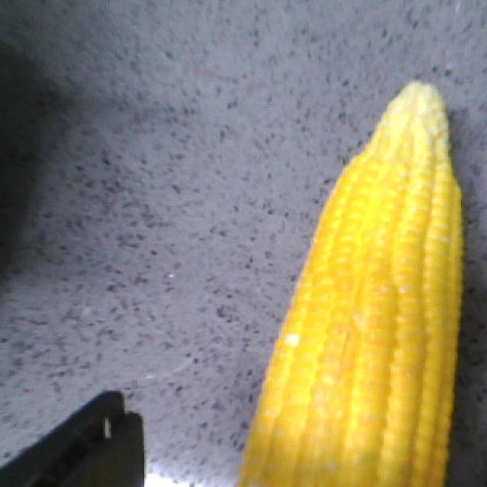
Aiming the tool tip at the yellow corn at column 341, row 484 without moving forward requires 0.5 cm right and 2.0 cm down.
The forward distance from the fingertips along the gripper's axis to the yellow corn is 0.7 cm.
